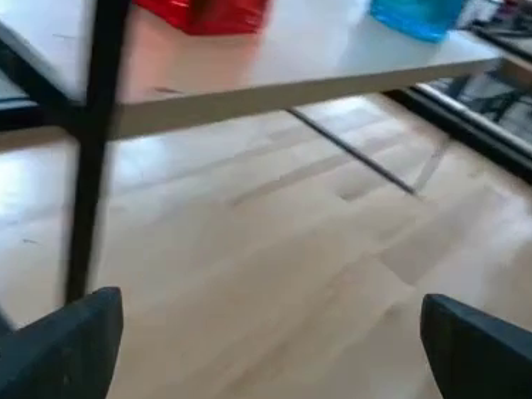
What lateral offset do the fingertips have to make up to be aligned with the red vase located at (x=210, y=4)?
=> Just about 0.8 inches left.
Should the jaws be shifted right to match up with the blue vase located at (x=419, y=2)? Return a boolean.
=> true
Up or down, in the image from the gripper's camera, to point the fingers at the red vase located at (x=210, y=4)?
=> Camera frame says up.
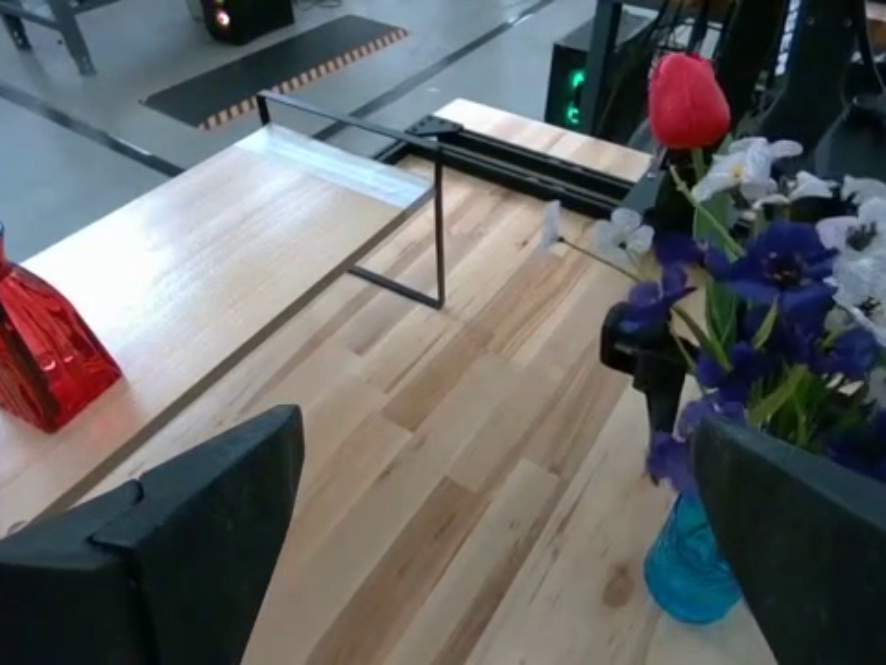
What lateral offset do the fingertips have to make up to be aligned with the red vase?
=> Just about 9.0 inches left.
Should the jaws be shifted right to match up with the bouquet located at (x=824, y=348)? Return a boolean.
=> true
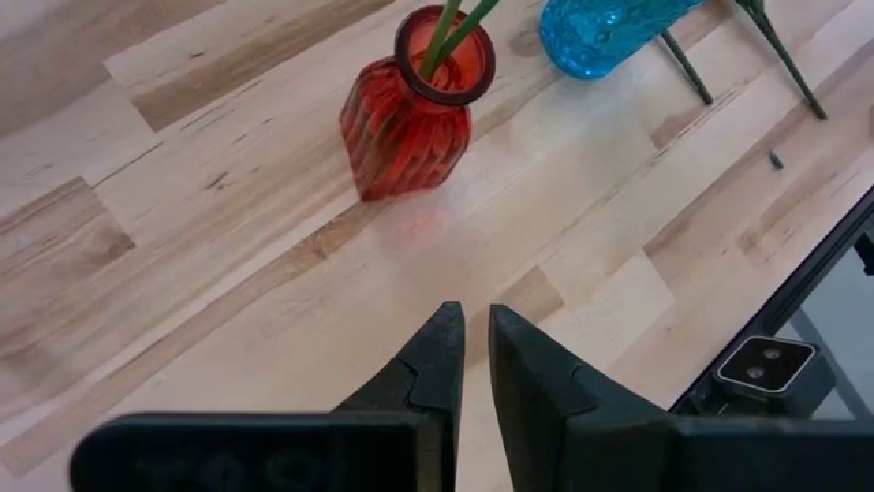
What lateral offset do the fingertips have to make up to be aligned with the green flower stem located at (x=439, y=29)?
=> Just about 0.4 inches left.
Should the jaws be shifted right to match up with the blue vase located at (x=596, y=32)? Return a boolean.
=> true
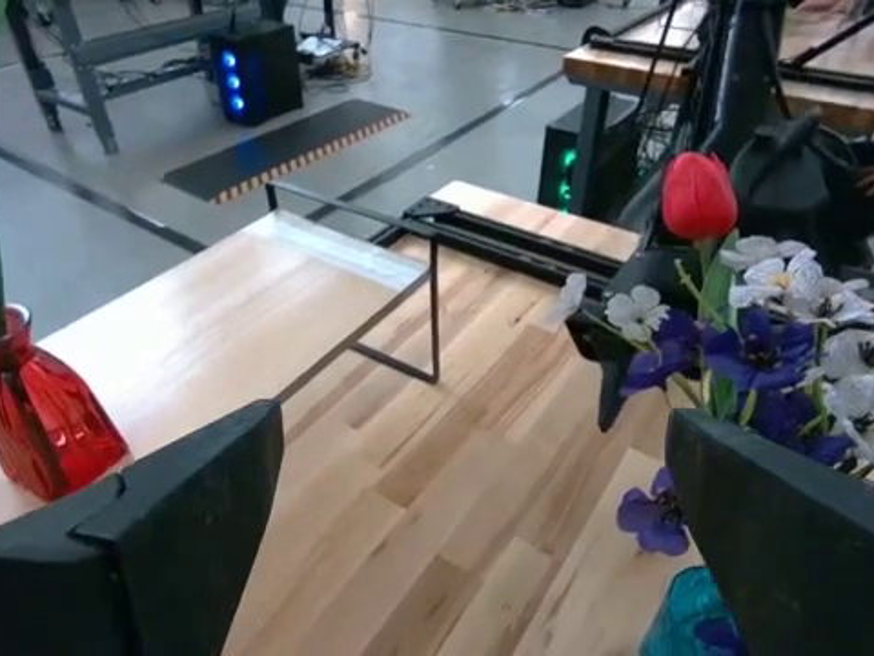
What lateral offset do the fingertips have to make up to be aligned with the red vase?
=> Just about 8.7 inches left.
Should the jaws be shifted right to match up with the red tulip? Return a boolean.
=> true
